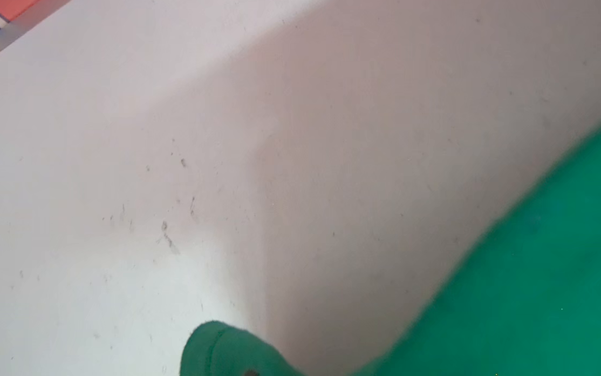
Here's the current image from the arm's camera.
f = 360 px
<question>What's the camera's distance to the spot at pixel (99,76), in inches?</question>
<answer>roughly 10.6 in</answer>
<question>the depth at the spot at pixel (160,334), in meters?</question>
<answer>roughly 0.237 m</answer>
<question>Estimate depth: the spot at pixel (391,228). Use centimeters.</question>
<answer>roughly 21.4 cm</answer>
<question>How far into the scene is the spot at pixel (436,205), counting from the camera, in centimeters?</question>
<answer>roughly 21.1 cm</answer>
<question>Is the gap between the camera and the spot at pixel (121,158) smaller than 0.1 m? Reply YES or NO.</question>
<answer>NO</answer>
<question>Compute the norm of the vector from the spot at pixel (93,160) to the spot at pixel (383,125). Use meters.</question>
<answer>roughly 0.212 m</answer>
